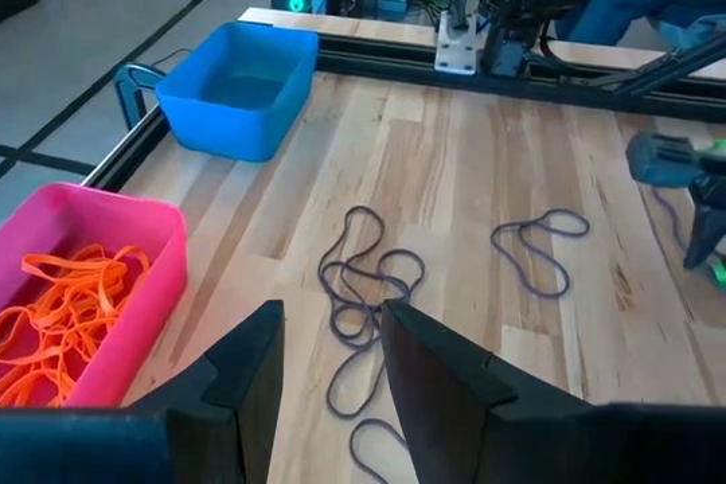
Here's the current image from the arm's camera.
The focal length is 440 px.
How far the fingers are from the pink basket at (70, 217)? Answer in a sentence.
The pink basket at (70, 217) sits 319 mm from the gripper's fingertips.
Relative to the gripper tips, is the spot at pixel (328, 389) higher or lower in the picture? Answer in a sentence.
The spot at pixel (328, 389) is lower in the picture.
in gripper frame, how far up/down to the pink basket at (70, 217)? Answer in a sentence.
The up/down offset of the pink basket at (70, 217) from the tool axis, in the gripper frame, is 44 mm down.
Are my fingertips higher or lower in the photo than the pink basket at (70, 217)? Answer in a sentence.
The fingertips are lower in the photo.
